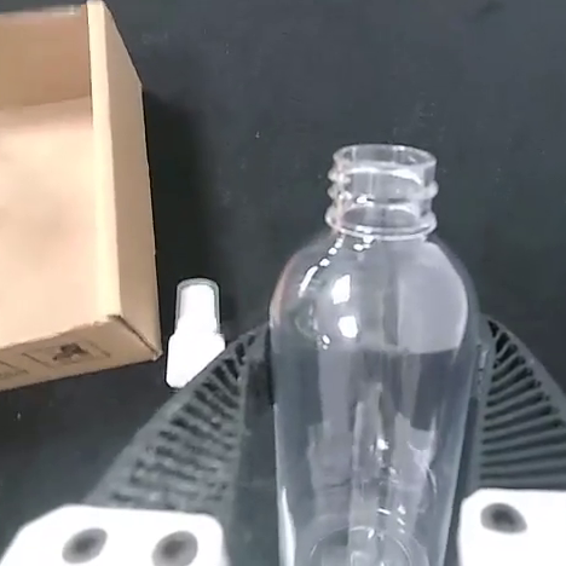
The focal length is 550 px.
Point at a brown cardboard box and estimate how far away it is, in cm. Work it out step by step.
Position in the image: (69, 226)
Edge pixels: (50, 9), (72, 373)
Size in the image = √((72 - 50)² + (373 - 9)²) = 365 px
True size ≈ 16.2 cm
Depth = focal length · true size / size in the image = 550 · 16.2 / 365 = 24.4 cm
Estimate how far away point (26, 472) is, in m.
0.22
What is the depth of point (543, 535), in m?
0.09
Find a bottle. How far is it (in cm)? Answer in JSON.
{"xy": [375, 321], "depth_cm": 12.4}
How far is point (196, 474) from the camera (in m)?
0.10
